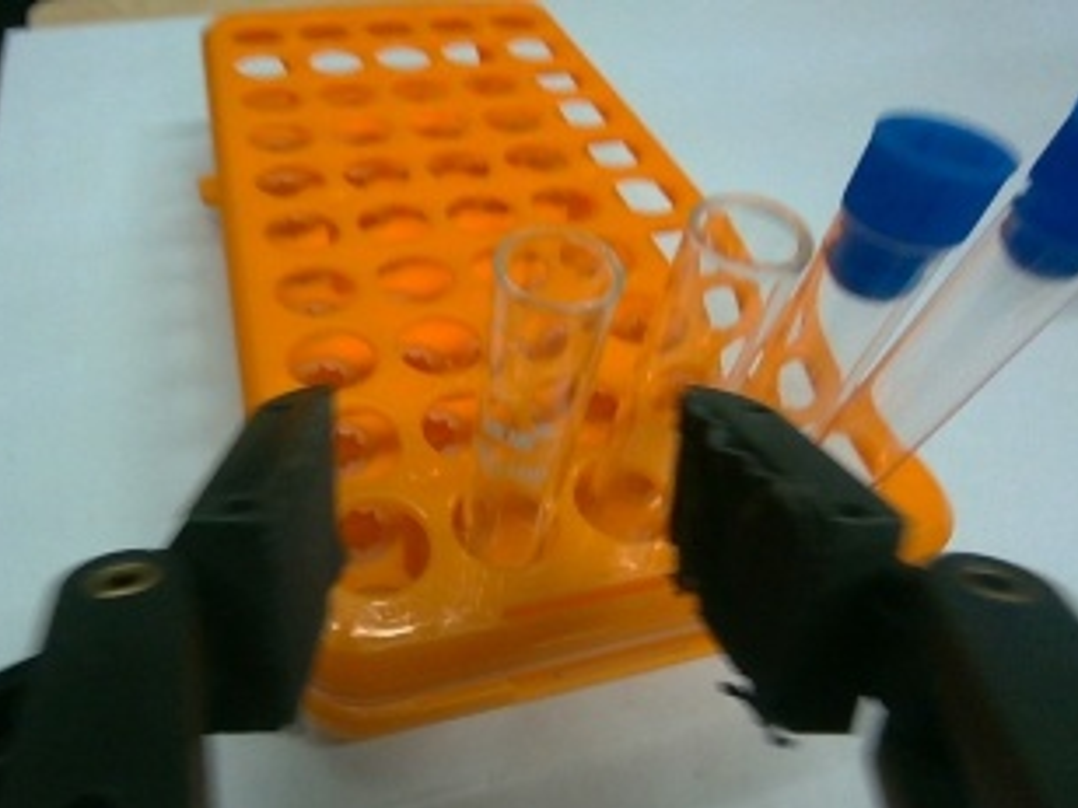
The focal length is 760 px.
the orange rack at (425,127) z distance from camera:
23cm
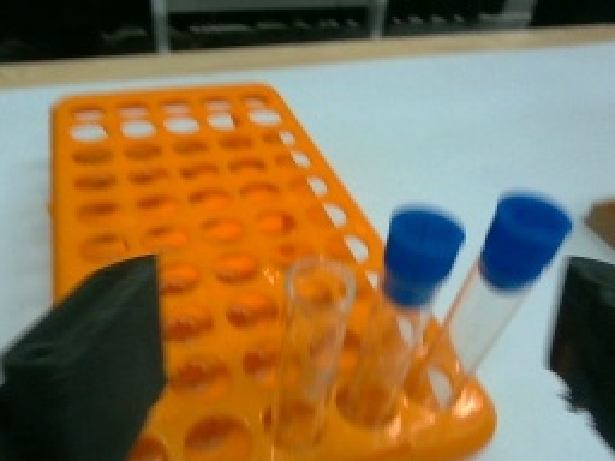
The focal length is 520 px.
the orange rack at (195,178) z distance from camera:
24cm
